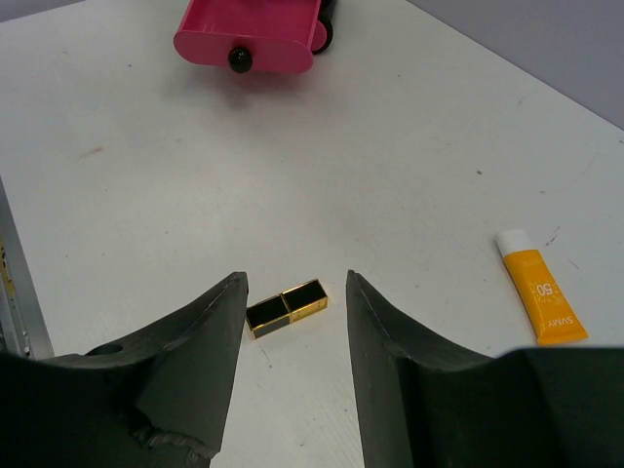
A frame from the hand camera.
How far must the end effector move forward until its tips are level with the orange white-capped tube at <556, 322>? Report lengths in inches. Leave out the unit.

3.0

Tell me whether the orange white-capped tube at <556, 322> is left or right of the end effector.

right

